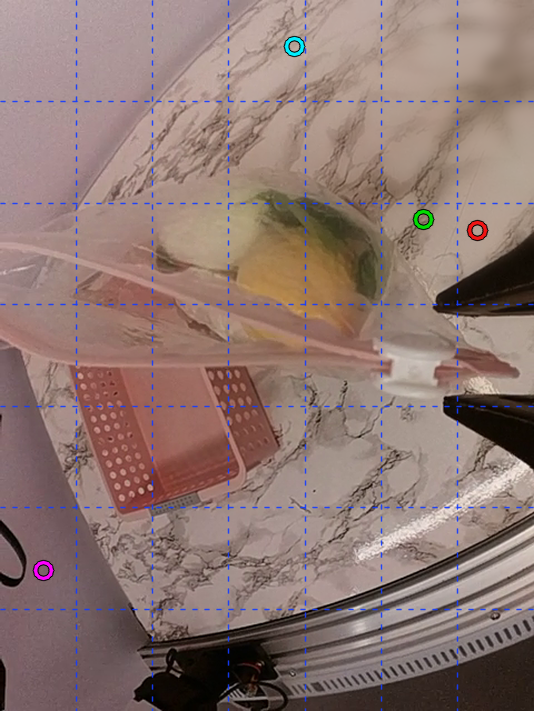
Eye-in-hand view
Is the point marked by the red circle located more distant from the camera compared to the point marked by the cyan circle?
no
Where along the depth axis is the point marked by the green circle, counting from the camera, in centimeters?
31.4 centimeters
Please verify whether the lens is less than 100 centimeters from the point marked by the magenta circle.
yes
